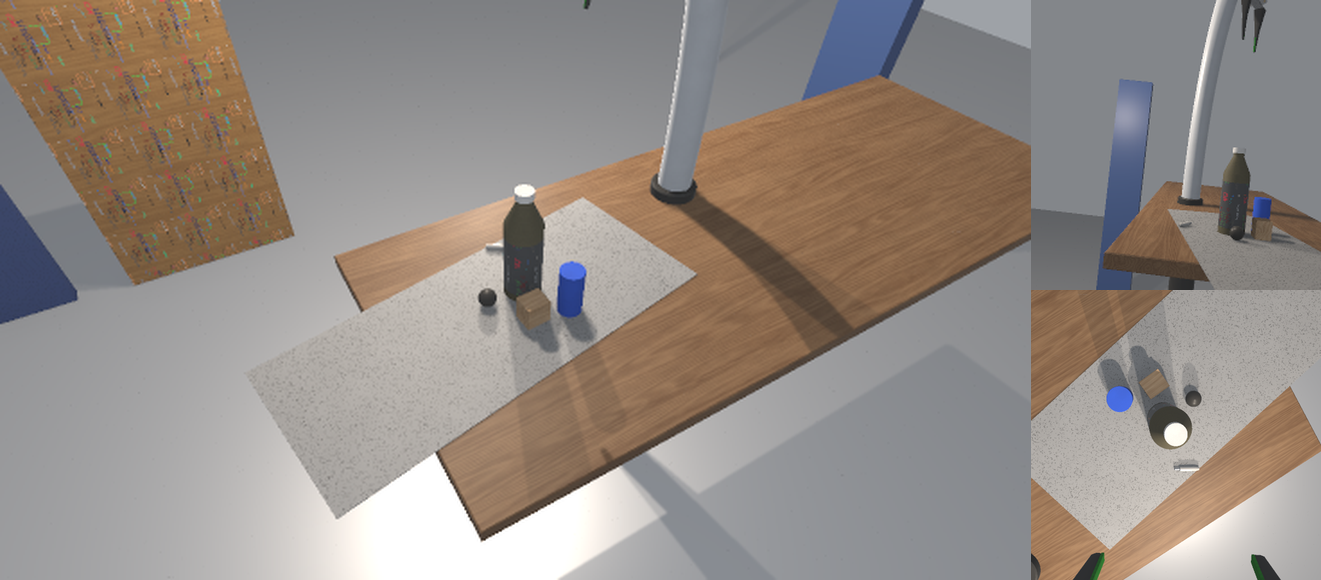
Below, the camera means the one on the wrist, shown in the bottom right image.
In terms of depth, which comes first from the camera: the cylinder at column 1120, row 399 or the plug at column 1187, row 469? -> the cylinder
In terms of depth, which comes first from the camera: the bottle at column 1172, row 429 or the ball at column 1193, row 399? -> the bottle
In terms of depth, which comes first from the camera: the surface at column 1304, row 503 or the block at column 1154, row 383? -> the block at column 1154, row 383
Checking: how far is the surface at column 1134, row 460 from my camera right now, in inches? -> approximately 23.3 in
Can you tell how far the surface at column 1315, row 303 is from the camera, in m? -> approximately 0.588 m
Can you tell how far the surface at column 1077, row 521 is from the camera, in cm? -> approximately 59.9 cm
